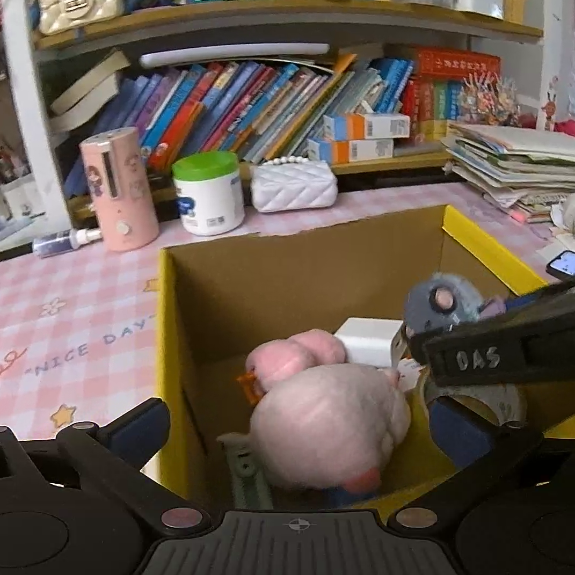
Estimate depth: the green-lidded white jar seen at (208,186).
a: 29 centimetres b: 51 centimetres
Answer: b
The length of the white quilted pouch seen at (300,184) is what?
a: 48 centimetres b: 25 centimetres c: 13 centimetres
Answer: c
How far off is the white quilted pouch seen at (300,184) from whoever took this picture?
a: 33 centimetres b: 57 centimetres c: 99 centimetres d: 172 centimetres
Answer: b
